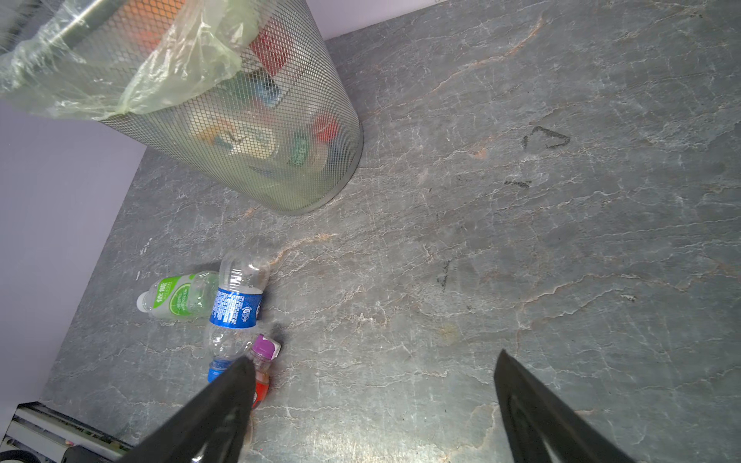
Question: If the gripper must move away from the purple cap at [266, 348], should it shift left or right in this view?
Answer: right

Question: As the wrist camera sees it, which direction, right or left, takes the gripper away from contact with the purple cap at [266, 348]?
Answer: right

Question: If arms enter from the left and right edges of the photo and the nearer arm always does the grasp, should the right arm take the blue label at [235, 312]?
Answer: no

